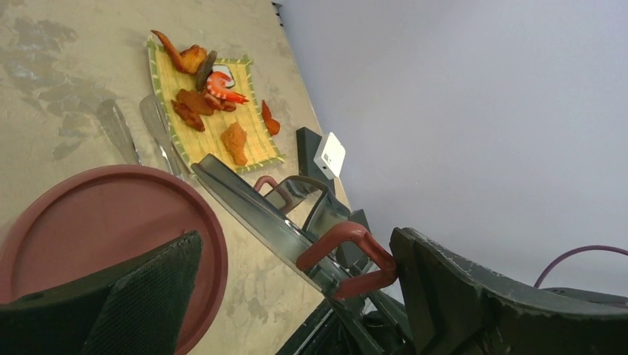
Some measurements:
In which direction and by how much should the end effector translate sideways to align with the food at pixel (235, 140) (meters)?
Maybe 0.126 meters to the left.
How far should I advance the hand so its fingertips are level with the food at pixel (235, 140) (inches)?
12.3 inches forward.
